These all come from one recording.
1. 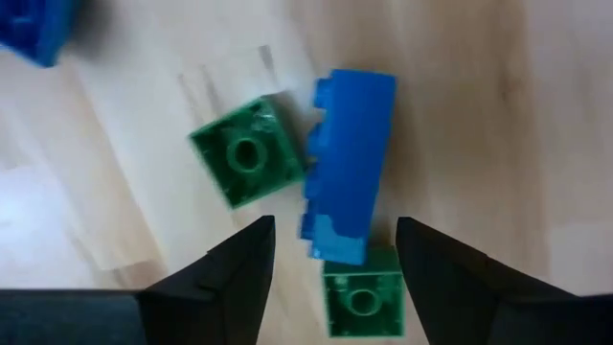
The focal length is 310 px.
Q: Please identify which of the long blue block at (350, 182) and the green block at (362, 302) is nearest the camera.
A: the long blue block
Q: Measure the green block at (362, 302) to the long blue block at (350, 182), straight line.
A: about 2.3 in
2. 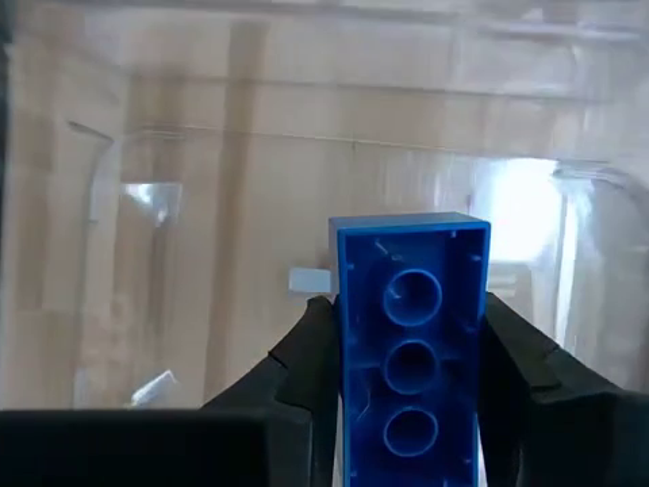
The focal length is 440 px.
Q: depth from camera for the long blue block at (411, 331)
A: about 3.4 in
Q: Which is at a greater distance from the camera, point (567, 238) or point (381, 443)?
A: point (567, 238)
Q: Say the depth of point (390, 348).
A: about 3.3 in
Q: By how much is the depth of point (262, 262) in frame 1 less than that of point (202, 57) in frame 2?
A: 3.4 in
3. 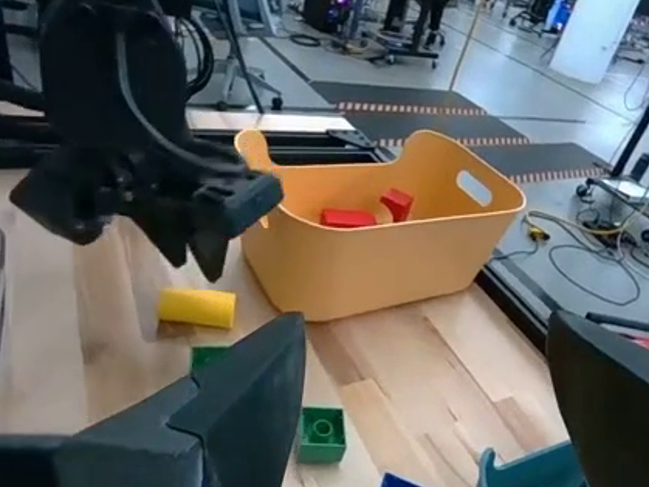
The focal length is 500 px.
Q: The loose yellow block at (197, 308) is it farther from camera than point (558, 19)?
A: no
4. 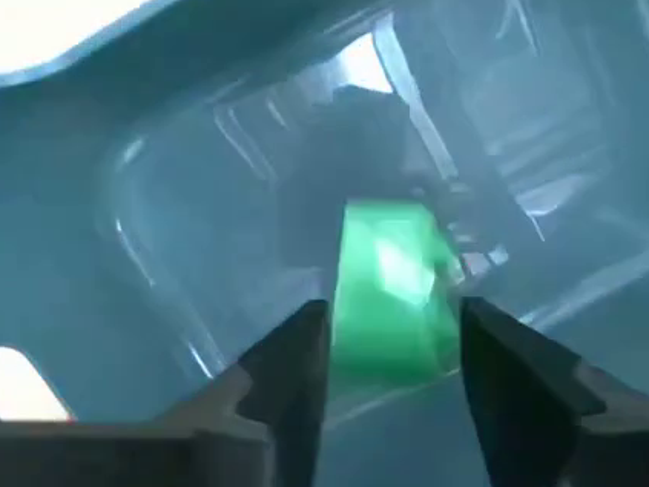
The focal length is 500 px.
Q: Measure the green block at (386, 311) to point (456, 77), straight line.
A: about 3.1 in
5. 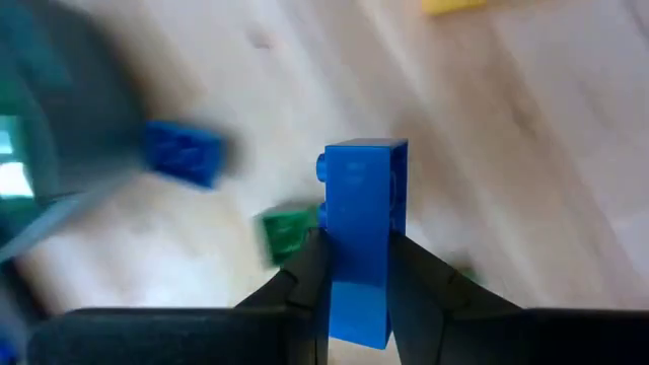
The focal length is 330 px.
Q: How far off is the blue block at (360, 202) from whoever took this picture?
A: about 3.8 in
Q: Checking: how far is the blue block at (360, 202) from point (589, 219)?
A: about 5.3 in
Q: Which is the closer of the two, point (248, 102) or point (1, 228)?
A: point (248, 102)
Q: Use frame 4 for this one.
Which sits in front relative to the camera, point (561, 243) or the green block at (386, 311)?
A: the green block at (386, 311)
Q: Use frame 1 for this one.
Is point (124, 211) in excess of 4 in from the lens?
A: yes
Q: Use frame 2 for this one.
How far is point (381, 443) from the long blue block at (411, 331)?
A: about 0.9 in
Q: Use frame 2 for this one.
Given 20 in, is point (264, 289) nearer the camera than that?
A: yes
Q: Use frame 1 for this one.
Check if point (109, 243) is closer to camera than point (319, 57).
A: no
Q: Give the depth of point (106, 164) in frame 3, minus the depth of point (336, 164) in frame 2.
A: 5.3 in
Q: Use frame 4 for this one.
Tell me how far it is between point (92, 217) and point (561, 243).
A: about 5.5 in
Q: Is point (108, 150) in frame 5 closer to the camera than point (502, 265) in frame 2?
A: no
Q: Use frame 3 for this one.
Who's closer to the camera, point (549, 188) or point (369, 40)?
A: point (549, 188)
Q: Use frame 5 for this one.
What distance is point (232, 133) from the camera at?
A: about 8.2 in
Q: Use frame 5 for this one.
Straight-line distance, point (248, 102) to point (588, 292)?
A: about 8.4 in
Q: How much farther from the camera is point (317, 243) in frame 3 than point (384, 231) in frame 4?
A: 11.6 in
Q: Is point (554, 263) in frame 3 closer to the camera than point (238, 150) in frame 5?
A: no
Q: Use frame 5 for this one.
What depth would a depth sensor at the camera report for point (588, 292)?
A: about 6.6 in
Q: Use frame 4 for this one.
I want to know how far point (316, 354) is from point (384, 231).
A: about 1.3 in
